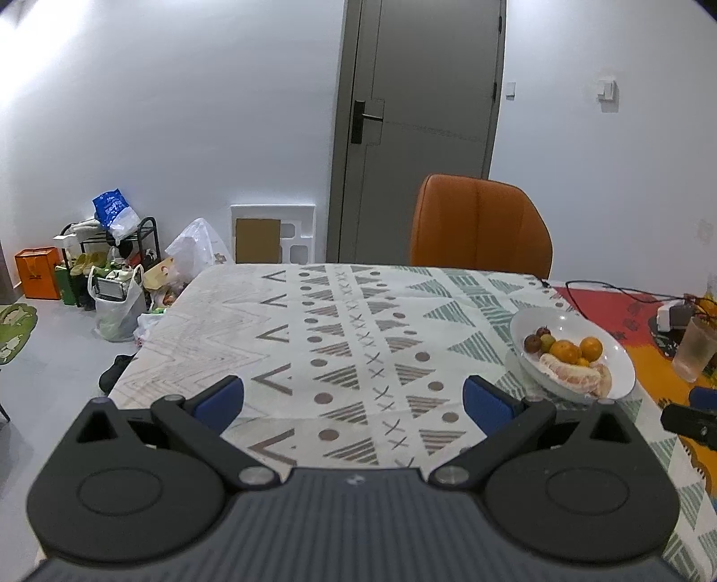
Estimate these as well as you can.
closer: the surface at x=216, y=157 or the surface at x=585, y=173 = surface at x=585, y=173
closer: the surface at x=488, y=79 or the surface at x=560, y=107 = surface at x=560, y=107
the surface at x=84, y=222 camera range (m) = 1.40
